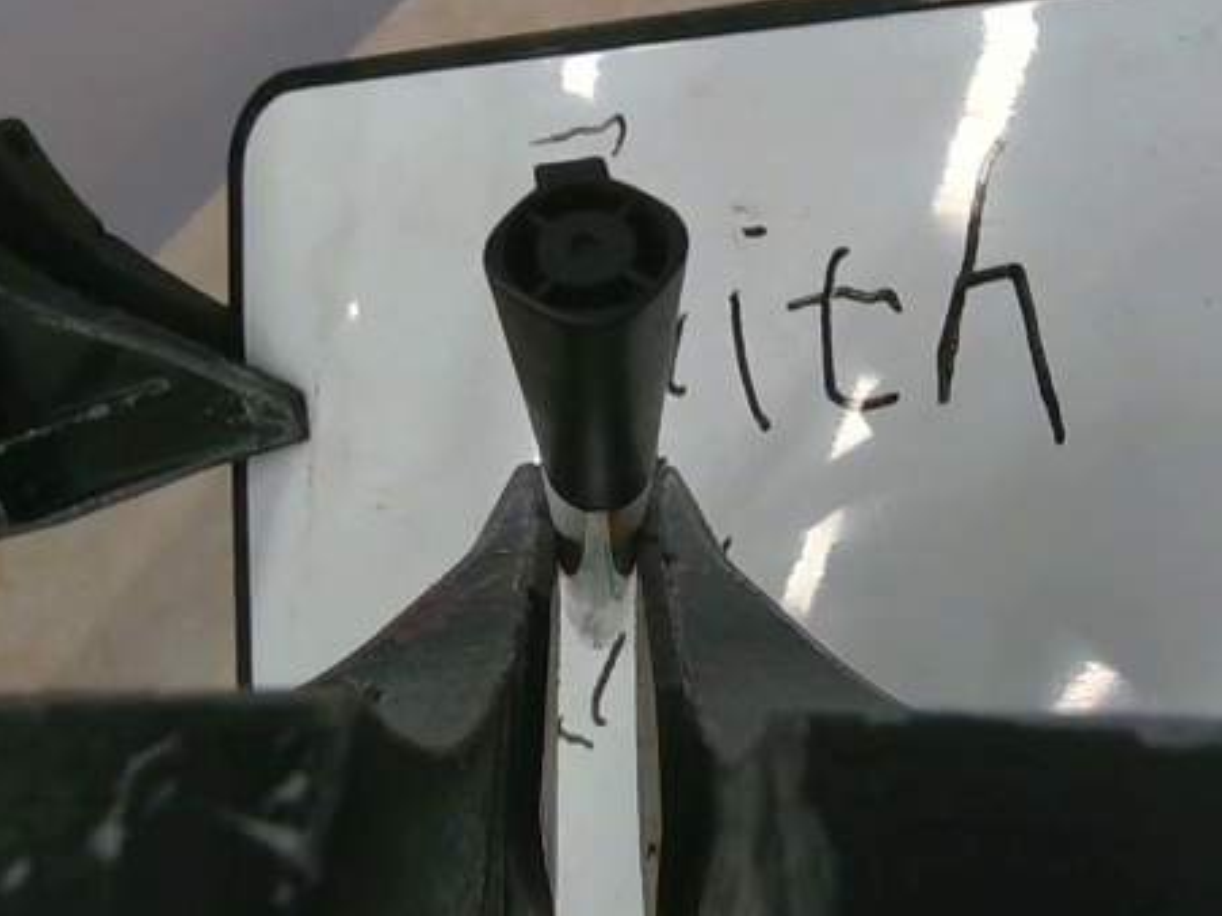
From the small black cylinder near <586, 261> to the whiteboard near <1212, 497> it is 0.135 meters.
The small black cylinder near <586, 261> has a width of 0.014 meters.
